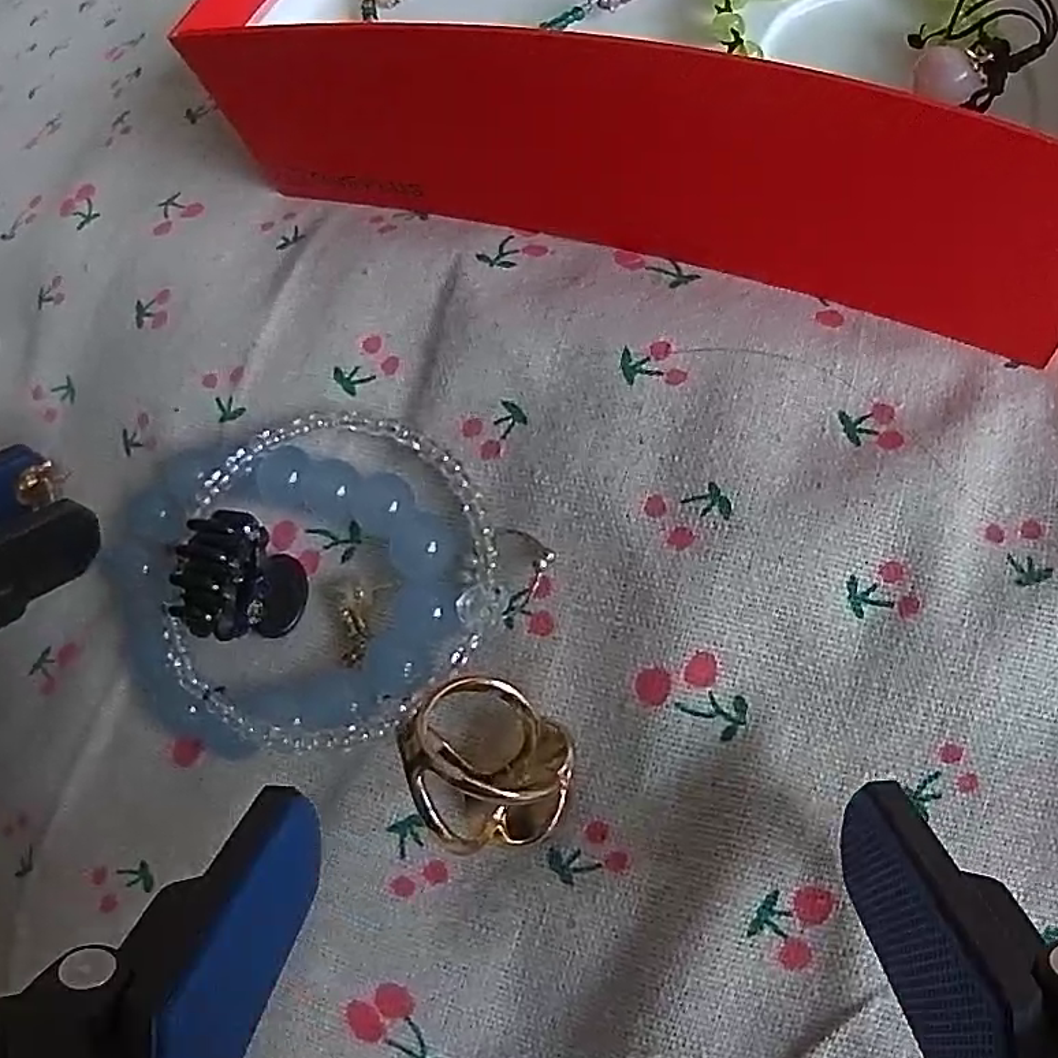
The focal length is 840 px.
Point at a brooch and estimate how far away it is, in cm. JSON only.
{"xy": [484, 762], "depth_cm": 13.4}
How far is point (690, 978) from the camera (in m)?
0.115
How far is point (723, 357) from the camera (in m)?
0.146
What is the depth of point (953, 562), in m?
0.127
